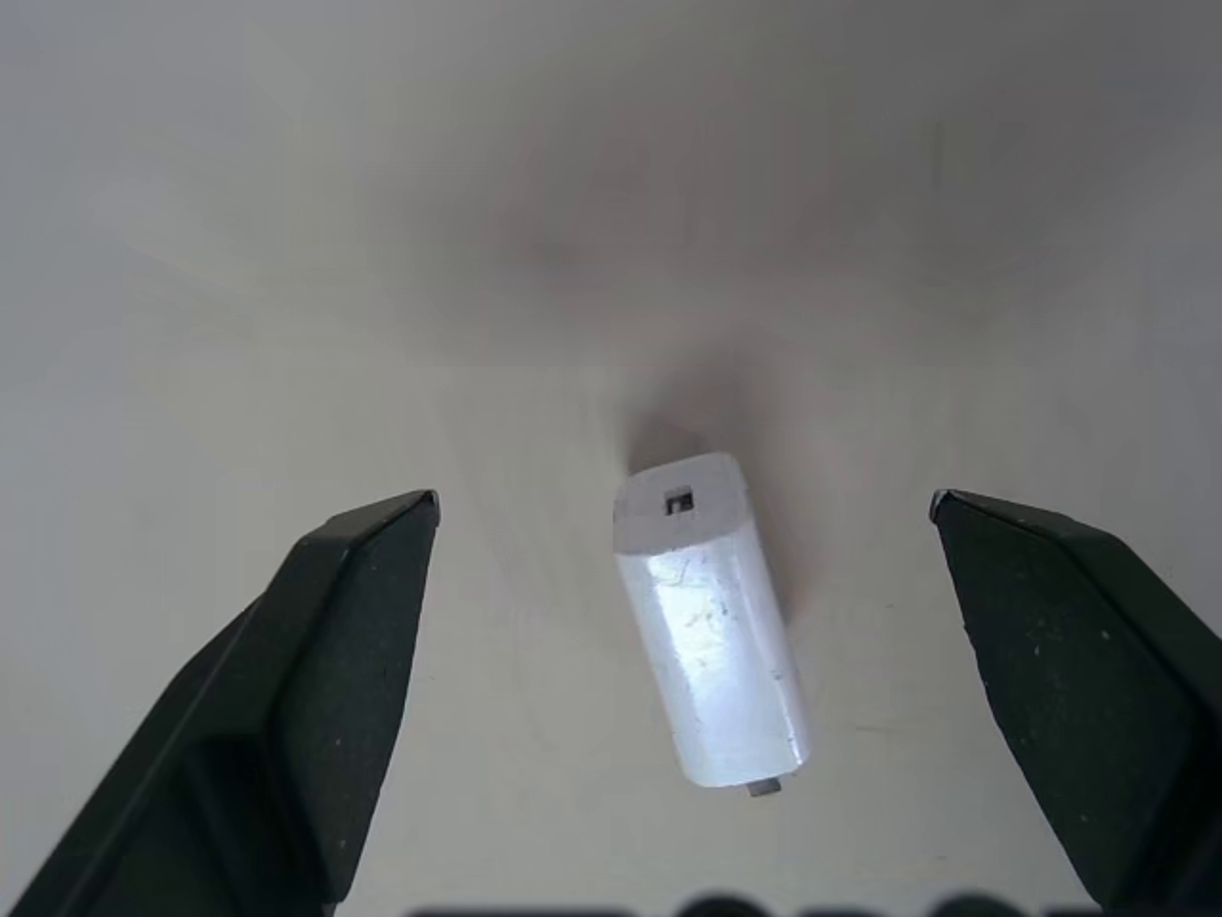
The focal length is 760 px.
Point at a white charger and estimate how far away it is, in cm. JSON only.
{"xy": [690, 553], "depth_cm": 12.1}
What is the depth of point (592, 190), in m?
0.13
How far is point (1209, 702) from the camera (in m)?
0.06
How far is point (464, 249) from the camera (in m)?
0.13
